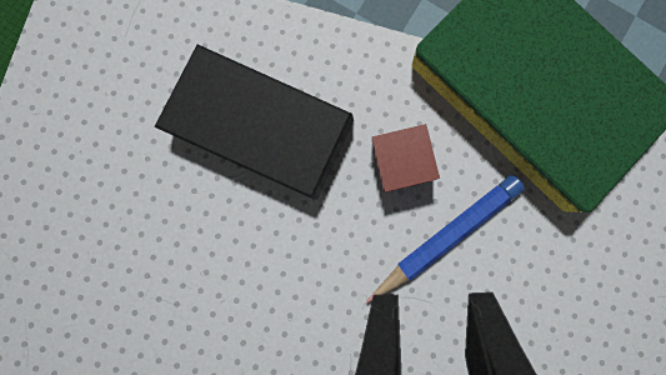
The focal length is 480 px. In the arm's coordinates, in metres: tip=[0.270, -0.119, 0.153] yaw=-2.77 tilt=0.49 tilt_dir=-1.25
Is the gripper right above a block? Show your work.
Block: at (405, 158)
Where the gripper would land: (403, 263)
Offset right in the picture ~ 0.000 m
Offset up in the picture ~ 0.048 m
Picture right, in the arm's axes = (cos(yaw), sin(yaw)) = (cos(-2.77), sin(-2.77)) = (-0.932, -0.363)
Picture up, in the arm's axes = (-sin(yaw), cos(yaw)) = (0.363, -0.932)
Move = offset right * picture right + offset up * picture up = 0.000 * (-0.932, -0.363) + 0.048 * (0.363, -0.932) = (0.017, -0.045) m
Goal = tip + move = (0.270, -0.119) + (0.017, -0.045) = (0.287, -0.164) m
Length of the move = sqrt(0.017**2 + (-0.045)**2) = 0.048 m
Lined up (within 0.02 m)? 0.048 >= 0.02, so no
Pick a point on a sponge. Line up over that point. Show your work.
Sponge: at (546, 84)
Where the gripper would land: (403, 263)
Offset right in the picture ~ 0.064 m
Offset up in the picture ~ 0.080 m
Picture right, in the arm's axes = (cos(yaw), sin(yaw)) = (cos(-2.77), sin(-2.77)) = (-0.932, -0.363)
Picture up, in the arm's axes = (-sin(yaw), cos(yaw)) = (0.363, -0.932)
Move = offset right * picture right + offset up * picture up = 0.064 * (-0.932, -0.363) + 0.080 * (0.363, -0.932) = (-0.031, -0.098) m
Goal = tip + move = (0.270, -0.119) + (-0.031, -0.098) = (0.239, -0.217) m
Length of the move = sqrt((-0.031)**2 + (-0.098)**2) = 0.103 m
Lined up before moving (within 0.02 m)? 0.103 >= 0.02, so no
